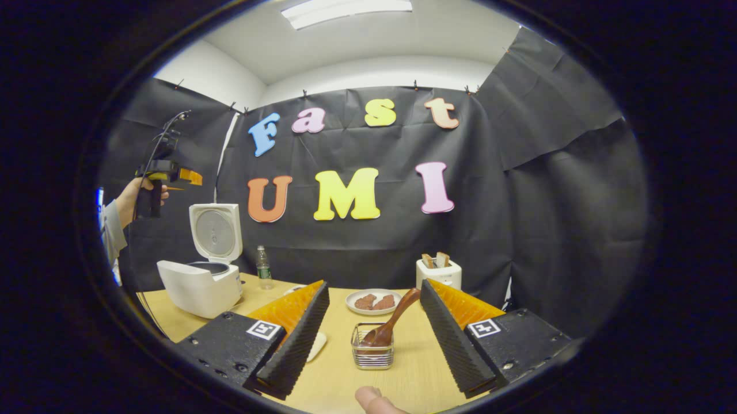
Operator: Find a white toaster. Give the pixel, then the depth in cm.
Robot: (439, 272), 48 cm
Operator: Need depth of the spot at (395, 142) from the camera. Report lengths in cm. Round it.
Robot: 101 cm
